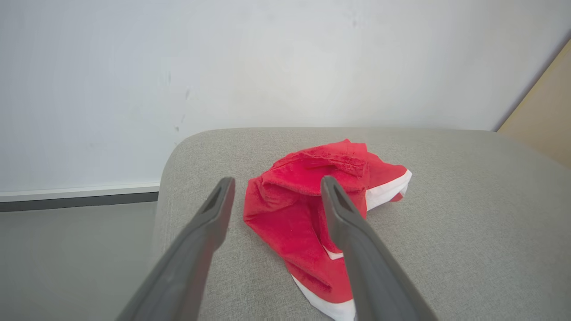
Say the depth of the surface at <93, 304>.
Maybe 434 mm.
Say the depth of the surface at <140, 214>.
Maybe 610 mm.
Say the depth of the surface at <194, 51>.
Maybe 433 mm.
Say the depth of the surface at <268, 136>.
Maybe 353 mm.
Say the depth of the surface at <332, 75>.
Maybe 524 mm.
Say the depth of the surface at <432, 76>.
Maybe 571 mm.
